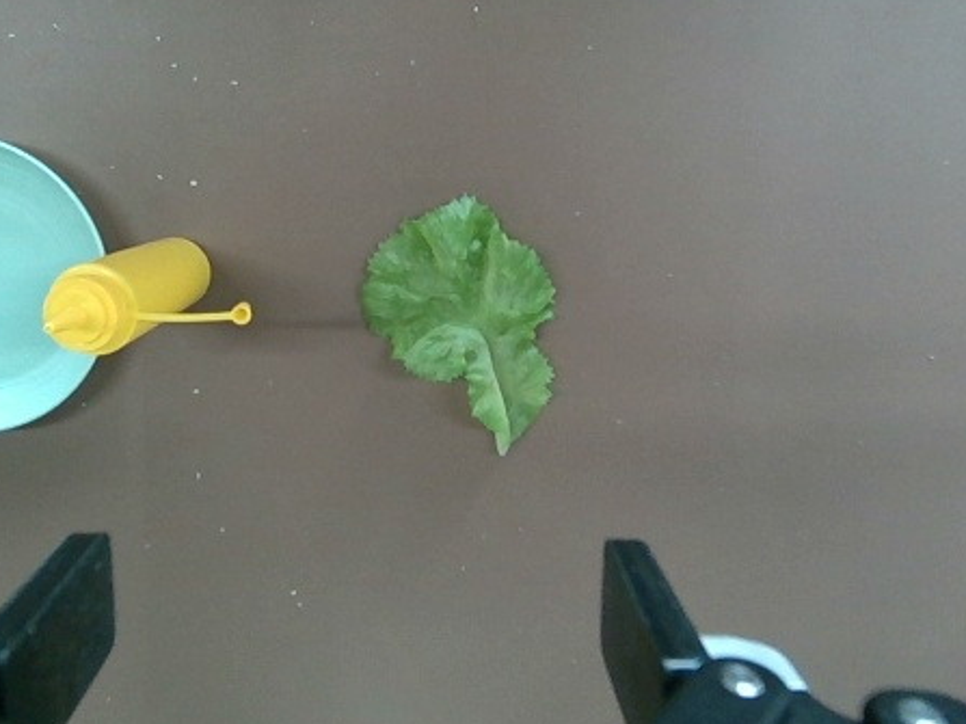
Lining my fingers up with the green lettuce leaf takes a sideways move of 4 centimetres to the right.
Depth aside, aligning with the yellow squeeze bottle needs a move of 13 centimetres to the left and 1 centimetre up.
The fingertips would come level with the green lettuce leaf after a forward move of 39 centimetres.
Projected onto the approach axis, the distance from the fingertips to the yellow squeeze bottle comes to 25 centimetres.
